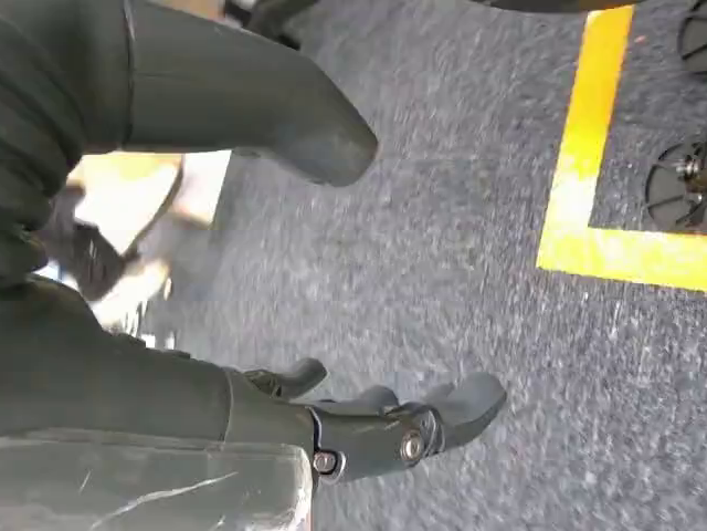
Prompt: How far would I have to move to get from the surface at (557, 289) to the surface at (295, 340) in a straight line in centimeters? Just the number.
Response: 54.1

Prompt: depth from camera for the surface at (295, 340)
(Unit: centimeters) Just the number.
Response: 97.6

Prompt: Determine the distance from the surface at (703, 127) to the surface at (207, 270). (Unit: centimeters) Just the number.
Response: 111.5

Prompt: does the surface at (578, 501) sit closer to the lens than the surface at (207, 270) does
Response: yep

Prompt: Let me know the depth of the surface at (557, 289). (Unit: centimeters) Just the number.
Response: 61.4

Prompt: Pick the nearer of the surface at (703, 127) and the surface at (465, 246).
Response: surface at (703, 127)

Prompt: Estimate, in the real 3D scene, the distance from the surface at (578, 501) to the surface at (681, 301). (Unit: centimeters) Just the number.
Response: 26.0

